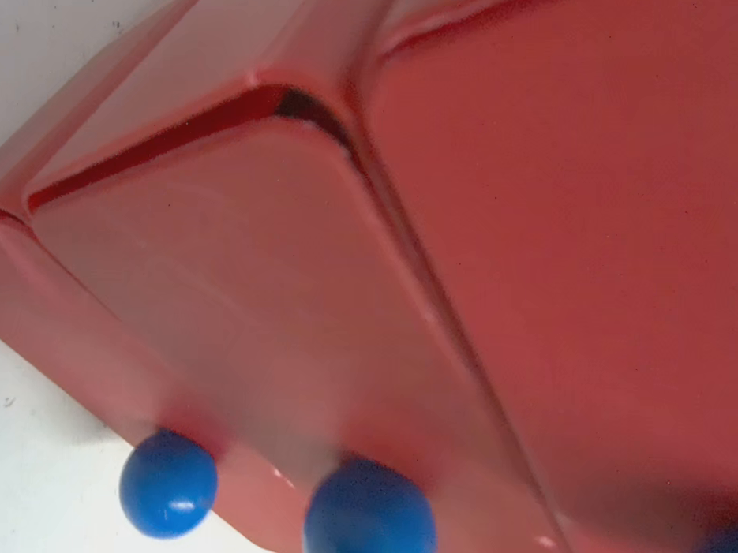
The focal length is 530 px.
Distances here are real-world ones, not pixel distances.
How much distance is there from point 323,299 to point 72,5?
165 mm

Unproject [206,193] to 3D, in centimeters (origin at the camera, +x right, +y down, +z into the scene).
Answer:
(-2.2, -1.1, 6.9)

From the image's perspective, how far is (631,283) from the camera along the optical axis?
2.48 inches

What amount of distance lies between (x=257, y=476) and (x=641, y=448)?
10.8 centimetres

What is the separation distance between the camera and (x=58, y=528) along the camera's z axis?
16.2cm

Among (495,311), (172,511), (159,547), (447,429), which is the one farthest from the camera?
(159,547)

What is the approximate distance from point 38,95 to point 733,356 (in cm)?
18.5

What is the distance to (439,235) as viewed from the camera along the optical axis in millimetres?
63

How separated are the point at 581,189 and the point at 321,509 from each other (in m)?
0.088

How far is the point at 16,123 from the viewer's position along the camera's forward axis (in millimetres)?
150

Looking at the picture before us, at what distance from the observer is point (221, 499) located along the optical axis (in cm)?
19.9

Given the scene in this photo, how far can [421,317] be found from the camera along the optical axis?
3.01 inches

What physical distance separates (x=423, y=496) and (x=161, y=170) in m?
0.088

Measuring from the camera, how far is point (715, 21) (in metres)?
0.046

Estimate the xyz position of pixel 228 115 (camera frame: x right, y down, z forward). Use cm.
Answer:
(-1.7, -1.8, 6.1)

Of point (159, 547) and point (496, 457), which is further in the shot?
point (159, 547)

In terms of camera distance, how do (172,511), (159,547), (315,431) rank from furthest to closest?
(159,547) > (172,511) > (315,431)

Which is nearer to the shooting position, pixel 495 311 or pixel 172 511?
pixel 495 311

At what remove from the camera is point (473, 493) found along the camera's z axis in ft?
0.380

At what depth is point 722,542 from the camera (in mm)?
95

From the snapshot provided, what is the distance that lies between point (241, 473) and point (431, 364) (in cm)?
10.3

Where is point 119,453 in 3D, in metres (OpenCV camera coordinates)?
(-0.093, 0.063, 0.184)

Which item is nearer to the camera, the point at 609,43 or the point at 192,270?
the point at 609,43
